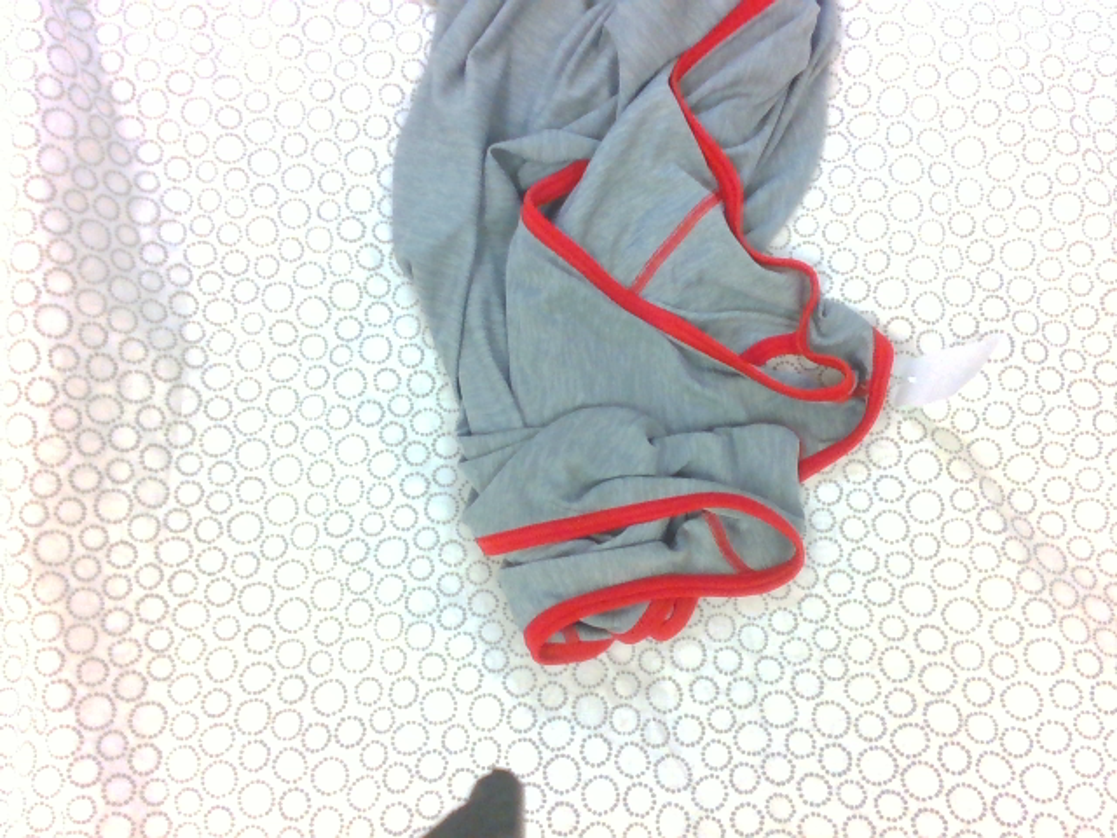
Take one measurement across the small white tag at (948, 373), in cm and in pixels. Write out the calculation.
Real size ≈ 2.2 cm
Edge pixels: (943, 349), (954, 395)
Apparent size = sqrt((954 - 943)^2 + (395 - 349)^2) = 47 px
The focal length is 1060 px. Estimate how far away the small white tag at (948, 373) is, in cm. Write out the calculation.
Distance = focal length * real size / apparent size = 1060 * 2.2 / 47 = 49.6 cm
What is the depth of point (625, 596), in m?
0.44
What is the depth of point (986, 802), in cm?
46.6
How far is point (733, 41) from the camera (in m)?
0.48
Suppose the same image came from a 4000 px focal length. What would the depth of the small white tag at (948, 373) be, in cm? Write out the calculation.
Distance = focal length * real size / apparent size = 4000 * 2.2 / 47 = 187.2 cm
